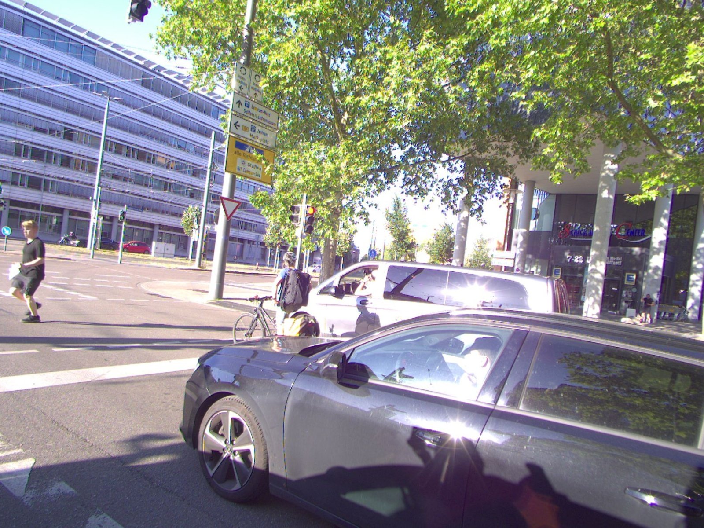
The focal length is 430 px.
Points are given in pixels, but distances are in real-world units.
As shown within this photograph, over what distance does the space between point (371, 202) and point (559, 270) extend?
80.9 feet

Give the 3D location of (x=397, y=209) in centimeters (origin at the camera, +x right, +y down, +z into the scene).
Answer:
(410, -463, 3857)

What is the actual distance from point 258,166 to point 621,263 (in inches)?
1088

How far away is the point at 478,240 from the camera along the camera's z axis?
5368cm

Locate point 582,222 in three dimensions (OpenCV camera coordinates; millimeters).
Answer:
(21957, -3787, 41127)

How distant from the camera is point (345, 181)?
1752 centimetres

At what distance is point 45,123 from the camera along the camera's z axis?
5257cm

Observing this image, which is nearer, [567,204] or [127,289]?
[127,289]

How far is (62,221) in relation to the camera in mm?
55151

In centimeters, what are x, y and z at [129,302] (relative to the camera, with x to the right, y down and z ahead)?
(-602, 101, 1182)

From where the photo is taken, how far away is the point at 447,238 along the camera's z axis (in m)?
46.3

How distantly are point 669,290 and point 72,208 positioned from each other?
64140 mm

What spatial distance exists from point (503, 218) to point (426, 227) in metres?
11.3

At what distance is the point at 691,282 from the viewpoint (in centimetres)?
3154

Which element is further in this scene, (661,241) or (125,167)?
(125,167)

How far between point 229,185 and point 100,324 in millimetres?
70218

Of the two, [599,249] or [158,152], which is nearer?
[599,249]

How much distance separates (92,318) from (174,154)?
6321 centimetres

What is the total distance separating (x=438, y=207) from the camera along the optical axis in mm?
18882

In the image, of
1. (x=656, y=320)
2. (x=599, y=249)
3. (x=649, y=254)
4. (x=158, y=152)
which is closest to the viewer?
(x=599, y=249)

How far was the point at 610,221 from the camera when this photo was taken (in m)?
22.6

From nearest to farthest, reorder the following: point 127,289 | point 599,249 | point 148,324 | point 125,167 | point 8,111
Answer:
point 148,324 < point 127,289 < point 599,249 < point 8,111 < point 125,167

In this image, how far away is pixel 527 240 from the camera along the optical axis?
1374 inches
